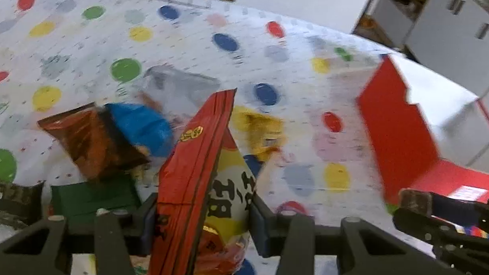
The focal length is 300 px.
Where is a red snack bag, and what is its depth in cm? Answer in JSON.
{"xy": [207, 183], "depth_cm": 12.0}
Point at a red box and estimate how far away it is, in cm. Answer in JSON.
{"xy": [419, 158], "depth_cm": 28.9}
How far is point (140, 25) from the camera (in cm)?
47.3
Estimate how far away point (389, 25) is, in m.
2.410
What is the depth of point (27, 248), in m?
0.076
